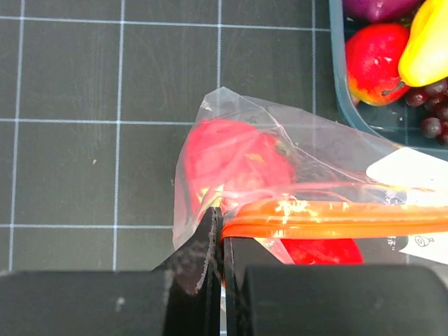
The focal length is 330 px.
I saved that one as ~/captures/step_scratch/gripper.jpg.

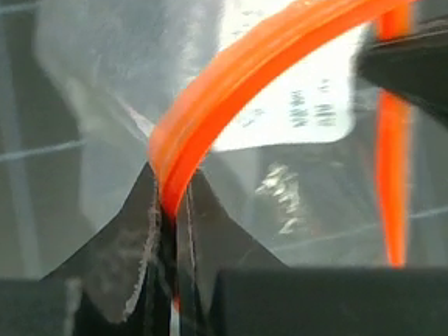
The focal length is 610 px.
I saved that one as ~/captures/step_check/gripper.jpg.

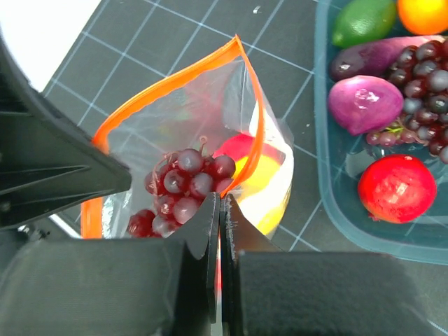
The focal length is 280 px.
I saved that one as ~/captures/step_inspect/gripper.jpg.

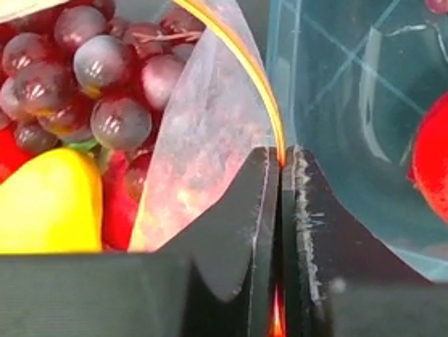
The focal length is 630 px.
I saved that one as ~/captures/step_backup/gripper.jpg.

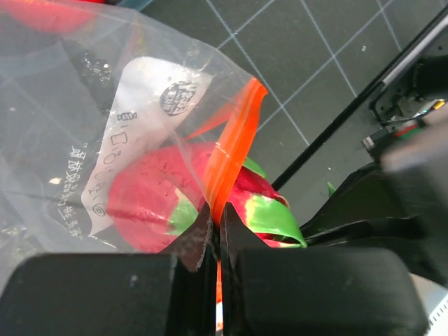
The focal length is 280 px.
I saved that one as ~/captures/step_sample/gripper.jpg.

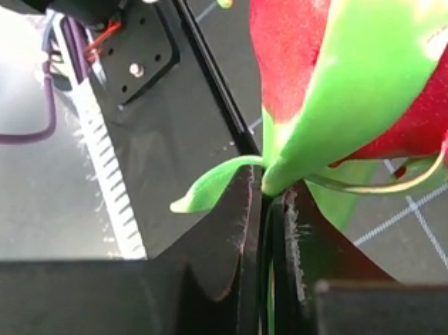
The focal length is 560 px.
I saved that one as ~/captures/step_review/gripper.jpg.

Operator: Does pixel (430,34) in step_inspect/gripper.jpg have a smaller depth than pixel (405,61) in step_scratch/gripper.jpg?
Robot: Nope
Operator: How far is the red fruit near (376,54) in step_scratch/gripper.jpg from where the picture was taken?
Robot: 28.9 cm
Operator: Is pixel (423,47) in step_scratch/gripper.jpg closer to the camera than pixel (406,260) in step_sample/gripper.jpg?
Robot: Nope
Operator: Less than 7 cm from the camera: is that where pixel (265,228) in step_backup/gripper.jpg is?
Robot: Nope
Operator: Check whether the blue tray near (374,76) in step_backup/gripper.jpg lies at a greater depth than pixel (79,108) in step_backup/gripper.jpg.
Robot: Yep
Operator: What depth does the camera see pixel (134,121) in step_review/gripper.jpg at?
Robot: 44.7 cm
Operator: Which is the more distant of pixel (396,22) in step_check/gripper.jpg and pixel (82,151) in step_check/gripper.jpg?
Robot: Pixel (82,151) in step_check/gripper.jpg
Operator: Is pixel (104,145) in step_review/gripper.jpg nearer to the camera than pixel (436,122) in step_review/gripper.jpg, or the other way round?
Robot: Pixel (436,122) in step_review/gripper.jpg
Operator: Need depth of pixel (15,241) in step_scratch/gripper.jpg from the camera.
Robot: 33.1 cm
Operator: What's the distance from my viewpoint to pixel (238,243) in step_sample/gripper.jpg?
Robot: 8.5 cm
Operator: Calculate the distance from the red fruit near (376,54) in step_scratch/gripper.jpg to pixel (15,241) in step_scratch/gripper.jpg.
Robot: 38.9 cm
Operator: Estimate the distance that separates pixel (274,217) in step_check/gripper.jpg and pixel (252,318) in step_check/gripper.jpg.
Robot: 45.3 cm
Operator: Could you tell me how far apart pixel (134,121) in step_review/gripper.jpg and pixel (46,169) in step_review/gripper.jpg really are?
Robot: 11.6 cm
